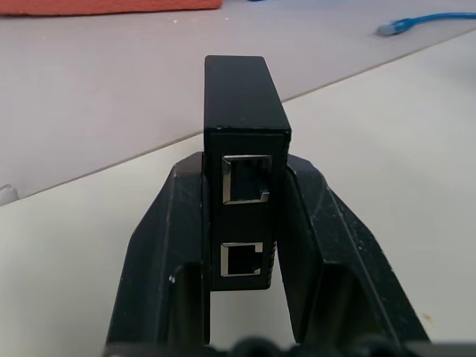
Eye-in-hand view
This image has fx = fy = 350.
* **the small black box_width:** 1.7 cm
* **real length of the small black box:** 6.8 cm
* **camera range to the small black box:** 7.7 cm
